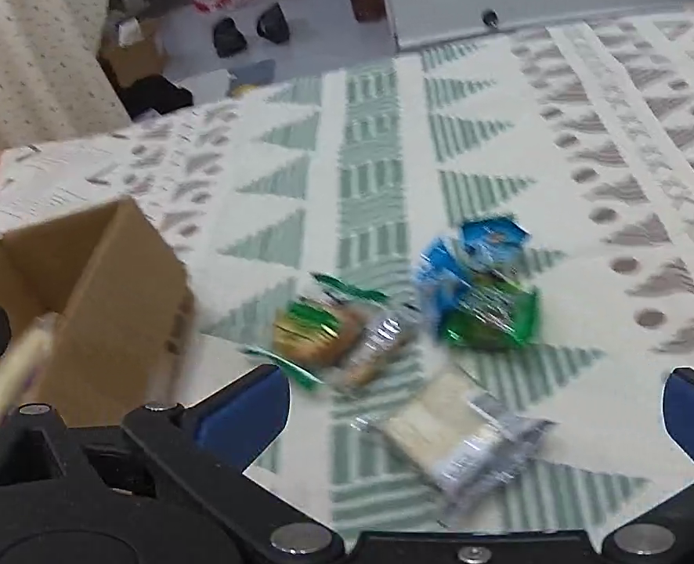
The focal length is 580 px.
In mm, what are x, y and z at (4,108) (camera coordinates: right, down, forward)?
(-602, -268, 843)

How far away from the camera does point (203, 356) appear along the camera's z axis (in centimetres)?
39.3

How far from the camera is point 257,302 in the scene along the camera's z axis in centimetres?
41.7

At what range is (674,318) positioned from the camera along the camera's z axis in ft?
0.990

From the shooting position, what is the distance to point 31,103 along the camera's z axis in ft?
2.840

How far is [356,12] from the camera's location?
74.45 inches

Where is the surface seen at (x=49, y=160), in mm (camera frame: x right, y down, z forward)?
(-417, -151, 720)

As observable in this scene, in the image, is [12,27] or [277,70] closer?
[12,27]

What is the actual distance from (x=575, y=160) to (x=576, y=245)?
0.094 m

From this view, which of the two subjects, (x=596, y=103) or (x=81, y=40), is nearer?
(x=596, y=103)

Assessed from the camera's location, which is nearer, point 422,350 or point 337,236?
point 422,350

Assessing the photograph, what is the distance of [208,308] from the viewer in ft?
1.401

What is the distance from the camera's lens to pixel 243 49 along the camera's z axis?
2.021m

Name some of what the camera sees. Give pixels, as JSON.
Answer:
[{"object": "clear-wrapped wafer pack", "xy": [458, 437]}]

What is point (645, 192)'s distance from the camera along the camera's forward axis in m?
0.375

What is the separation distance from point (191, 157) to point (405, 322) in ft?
1.177

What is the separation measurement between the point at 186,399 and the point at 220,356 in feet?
0.128

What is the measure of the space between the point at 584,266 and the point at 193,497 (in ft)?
1.082
